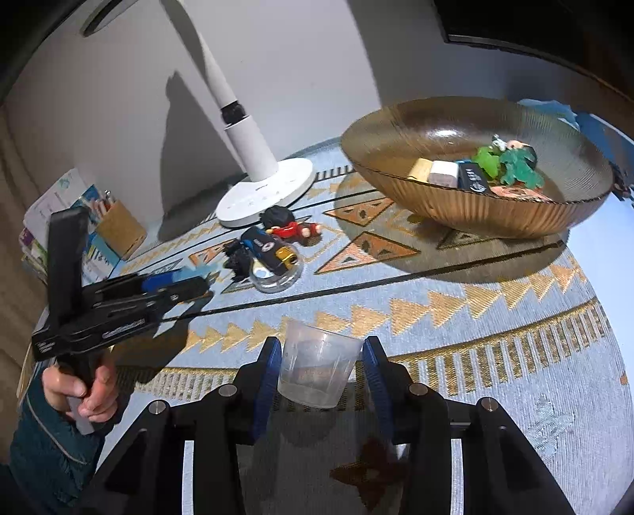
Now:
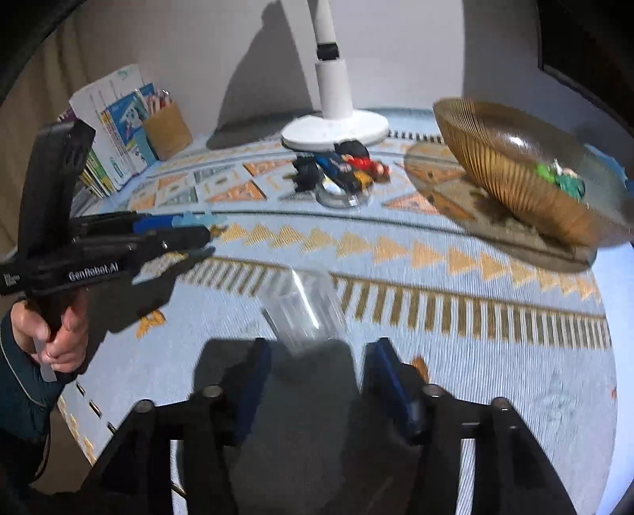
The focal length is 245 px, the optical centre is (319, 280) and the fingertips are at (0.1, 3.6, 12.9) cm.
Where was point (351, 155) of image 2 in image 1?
[274, 224]
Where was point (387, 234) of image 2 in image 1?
[323, 307]
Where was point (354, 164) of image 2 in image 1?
[279, 234]
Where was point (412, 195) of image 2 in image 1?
[345, 249]
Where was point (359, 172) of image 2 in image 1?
[281, 247]
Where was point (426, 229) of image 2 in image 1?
[364, 286]
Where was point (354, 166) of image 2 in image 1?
[277, 240]
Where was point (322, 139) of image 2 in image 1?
[249, 211]
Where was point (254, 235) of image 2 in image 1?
[206, 340]
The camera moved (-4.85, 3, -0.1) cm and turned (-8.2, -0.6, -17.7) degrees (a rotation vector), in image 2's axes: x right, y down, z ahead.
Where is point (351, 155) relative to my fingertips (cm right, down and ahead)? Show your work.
Same point in image 1: (274, 224)
Lens distortion: too large to triangulate
Estimated depth ≈ 22.0 cm
Right of the camera ≈ 3.2 cm
Down from the camera ≈ -12.6 cm
From the fingertips = (right, down, depth) − fingertips = (3.2, -12.6, 22.0) − (0.1, 3.6, 12.9) = (3.1, -16.2, 9.1) cm
Between the fingers? no
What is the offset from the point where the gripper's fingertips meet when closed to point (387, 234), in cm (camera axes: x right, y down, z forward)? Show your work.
Same point in image 1: (323, 307)
Lens distortion: small
Corrected for the turn = (323, 307) rotated by (8.2, 0.6, 17.7) degrees = (323, 273)
Shift in x = 323 − 387 = -64 px
Pixels from centre = 323 − 319 = 4 px
Depth = (focal length × move right − pixels from centre × move ahead) ÷ shift = (245 × (-4.85) − 4 × (-0.1)) ÷ (-64) = (-1188.25 − (-0.4)) ÷ (-64) = -1187.85 ÷ (-64) = 18.6 cm
Right of the camera ≈ 5.3 cm
Down from the camera ≈ -3.7 cm
From the fingertips = (right, down, depth) − fingertips = (5.3, -3.7, 18.6) − (0.1, 3.6, 12.9) = (5.2, -7.3, 5.7) cm
Between the fingers? no
